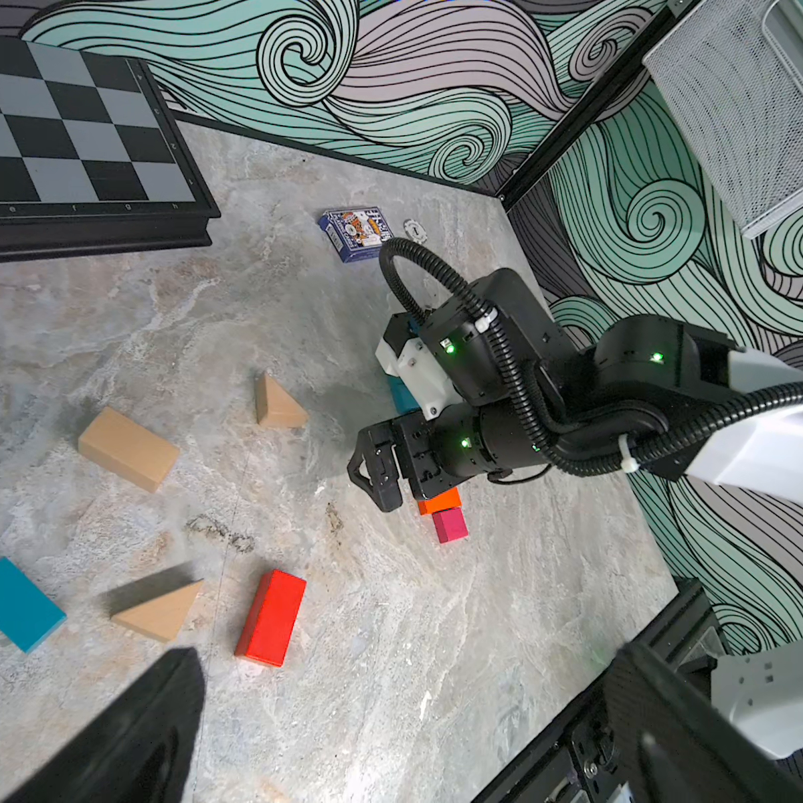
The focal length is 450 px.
Question: What side-to-side motion aligns the claw with the tan bar at <128, 448>?
Answer: 19.6cm left

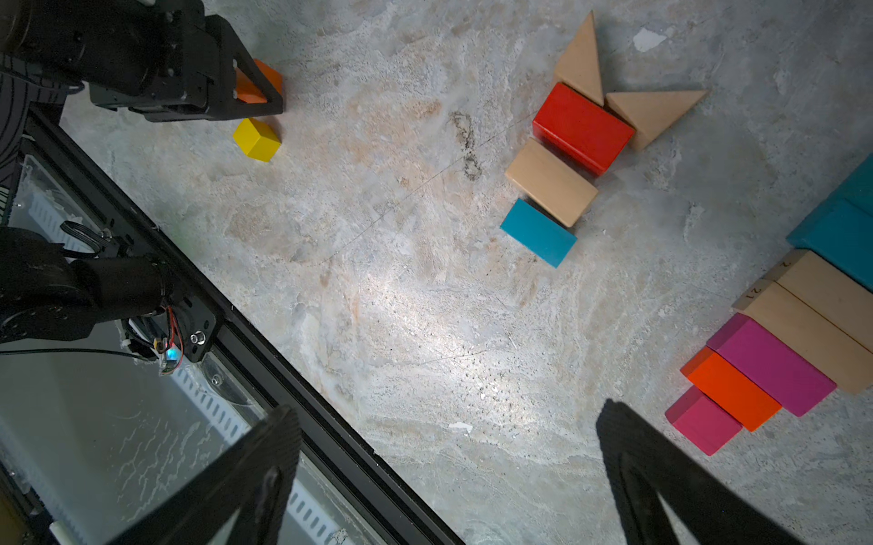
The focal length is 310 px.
Question: What side-to-side motion aligns the claw with the teal block at <538, 231>?
Answer: 6.7cm right

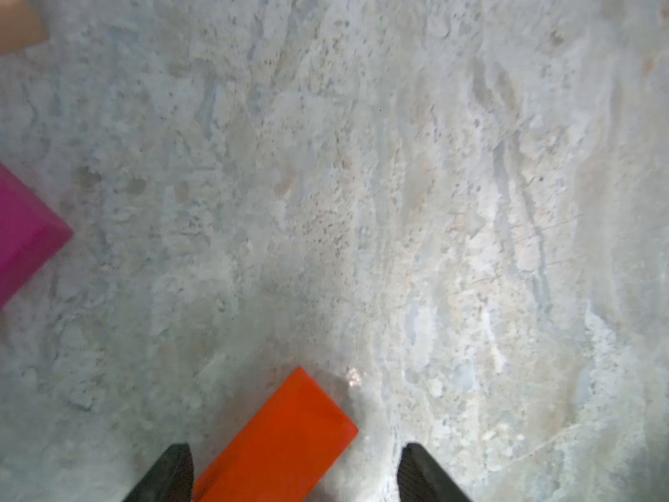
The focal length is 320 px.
Question: What side-to-side motion aligns the claw with the small orange block at <276, 461>?
Answer: 0.5cm left

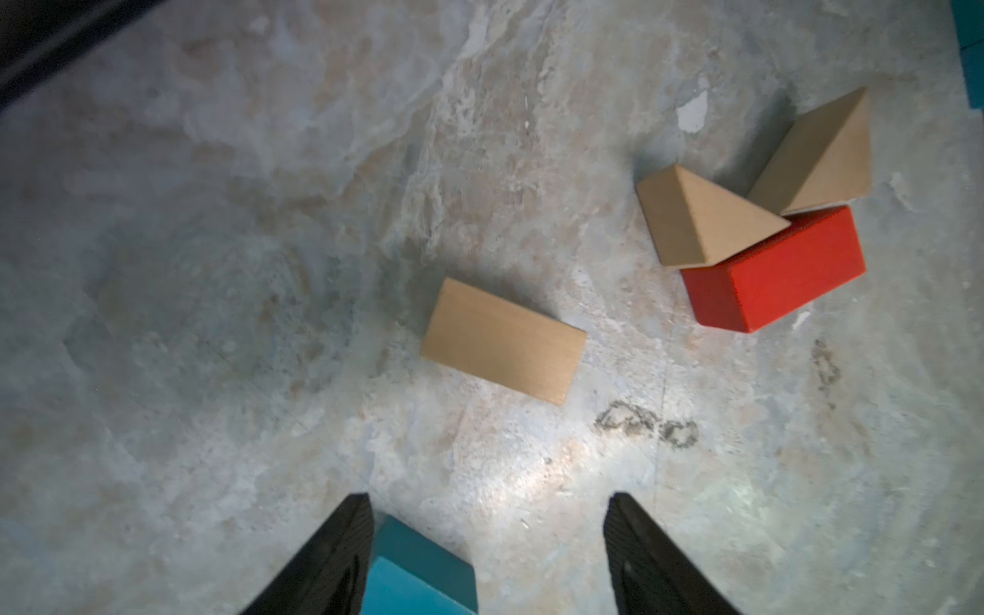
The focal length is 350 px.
Question: What side-to-side motion aligns the claw with the red block at <777, 271>?
Answer: 12.1cm right

